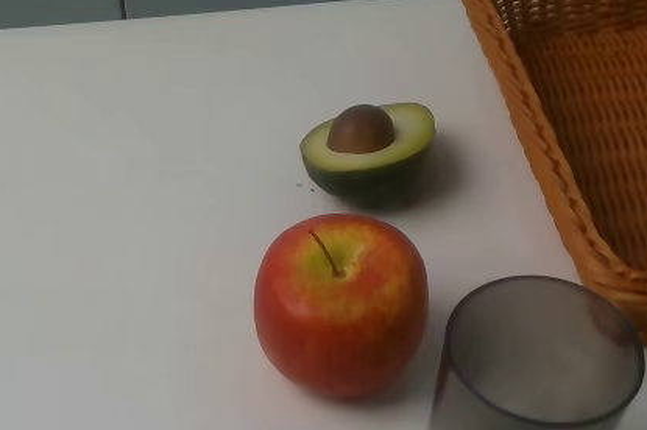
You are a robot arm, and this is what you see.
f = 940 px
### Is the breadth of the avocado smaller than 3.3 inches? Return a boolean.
True

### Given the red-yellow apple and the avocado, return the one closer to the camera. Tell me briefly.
The red-yellow apple, by the look of it.

